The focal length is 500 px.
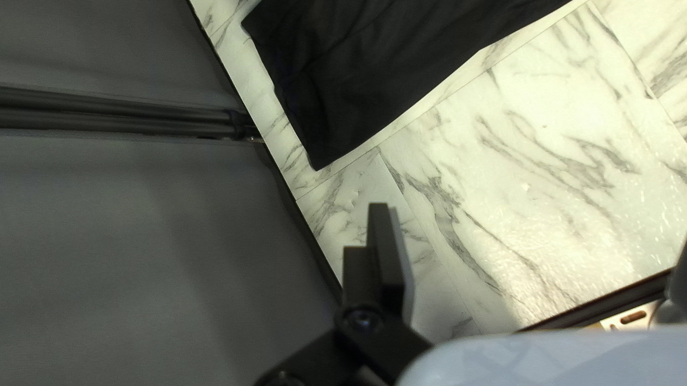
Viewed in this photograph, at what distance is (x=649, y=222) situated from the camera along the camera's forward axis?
57.7cm

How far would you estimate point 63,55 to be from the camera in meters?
0.591

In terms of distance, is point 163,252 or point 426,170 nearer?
point 163,252

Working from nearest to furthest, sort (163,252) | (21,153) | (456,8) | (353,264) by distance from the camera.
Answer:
(353,264) < (21,153) < (163,252) < (456,8)

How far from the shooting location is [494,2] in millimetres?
629

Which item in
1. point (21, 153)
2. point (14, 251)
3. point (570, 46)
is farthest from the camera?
point (570, 46)

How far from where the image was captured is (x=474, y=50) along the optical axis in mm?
649

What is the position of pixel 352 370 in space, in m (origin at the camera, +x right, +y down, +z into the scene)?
(0.002, 0.034, 0.095)

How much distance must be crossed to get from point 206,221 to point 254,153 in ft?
0.662

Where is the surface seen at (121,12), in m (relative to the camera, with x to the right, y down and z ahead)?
(-0.315, -0.256, 0.722)

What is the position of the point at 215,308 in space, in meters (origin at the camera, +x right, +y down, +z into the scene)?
(-0.148, 0.134, 0.571)

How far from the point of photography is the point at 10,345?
0.382 m

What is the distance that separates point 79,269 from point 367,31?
18.47 inches

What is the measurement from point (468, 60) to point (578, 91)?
0.445ft

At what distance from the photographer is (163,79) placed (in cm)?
71.6

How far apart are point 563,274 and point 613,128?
17.9 centimetres

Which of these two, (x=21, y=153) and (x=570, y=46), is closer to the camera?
(x=21, y=153)

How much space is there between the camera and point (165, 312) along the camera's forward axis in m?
0.513

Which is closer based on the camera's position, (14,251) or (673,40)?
(14,251)

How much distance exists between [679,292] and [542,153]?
50.2cm

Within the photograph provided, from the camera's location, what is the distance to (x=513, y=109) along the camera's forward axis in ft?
2.085

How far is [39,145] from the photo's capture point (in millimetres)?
506

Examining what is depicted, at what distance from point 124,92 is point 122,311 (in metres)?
0.300
